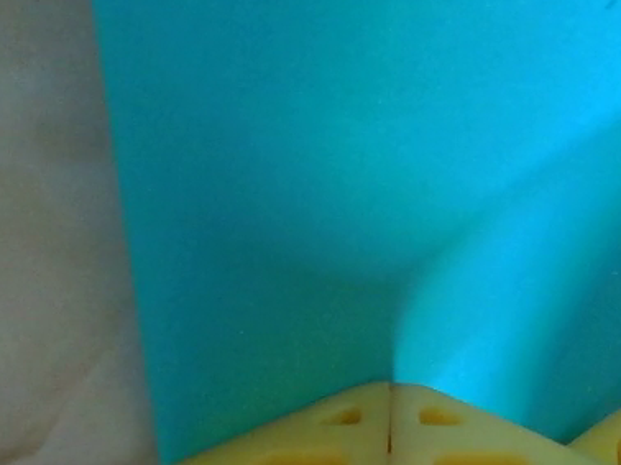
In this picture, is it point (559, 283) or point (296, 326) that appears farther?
point (559, 283)

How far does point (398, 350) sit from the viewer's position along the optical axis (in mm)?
92

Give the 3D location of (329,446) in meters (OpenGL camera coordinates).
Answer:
(0.002, -0.024, -0.075)

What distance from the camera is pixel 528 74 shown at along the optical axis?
0.085 meters

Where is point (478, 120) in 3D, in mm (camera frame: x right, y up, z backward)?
(22, 15, -83)

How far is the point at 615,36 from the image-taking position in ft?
0.304

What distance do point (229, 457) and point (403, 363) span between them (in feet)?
0.099

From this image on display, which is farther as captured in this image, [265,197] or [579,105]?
[579,105]

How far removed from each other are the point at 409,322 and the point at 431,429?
1.7 centimetres

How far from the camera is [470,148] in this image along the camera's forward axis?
0.084 meters

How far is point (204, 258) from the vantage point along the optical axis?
0.224 ft

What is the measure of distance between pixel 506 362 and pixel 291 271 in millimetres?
52

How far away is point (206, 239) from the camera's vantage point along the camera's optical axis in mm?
67

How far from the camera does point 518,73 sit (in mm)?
84

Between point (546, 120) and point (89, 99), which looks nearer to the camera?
point (89, 99)

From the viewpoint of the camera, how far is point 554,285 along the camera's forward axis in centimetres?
10.9

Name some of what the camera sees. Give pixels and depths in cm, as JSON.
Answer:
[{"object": "sheet", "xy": [363, 28], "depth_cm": 6.8}]

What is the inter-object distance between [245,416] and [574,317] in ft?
0.220
